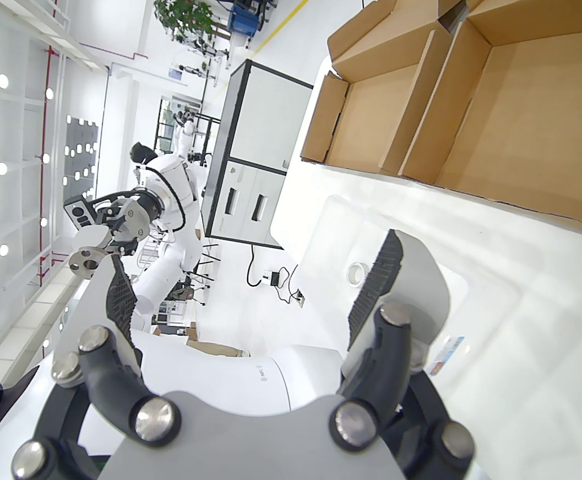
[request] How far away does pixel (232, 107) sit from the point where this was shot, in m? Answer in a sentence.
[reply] The estimated depth of pixel (232, 107) from the camera is 1.033 meters.
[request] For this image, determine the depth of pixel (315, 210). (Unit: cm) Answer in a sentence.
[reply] The camera is separated from pixel (315, 210) by 71.7 centimeters.
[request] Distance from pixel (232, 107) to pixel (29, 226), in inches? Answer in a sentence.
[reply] The vector from pixel (29, 226) to pixel (232, 107) has a length of 239.7 inches.
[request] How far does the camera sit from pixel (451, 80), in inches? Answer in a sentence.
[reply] The range from the camera to pixel (451, 80) is 14.4 inches.
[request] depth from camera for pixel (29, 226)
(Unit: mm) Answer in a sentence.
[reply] Pixel (29, 226) has a depth from the camera of 4525 millimeters.
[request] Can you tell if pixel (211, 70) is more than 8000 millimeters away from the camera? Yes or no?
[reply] No.
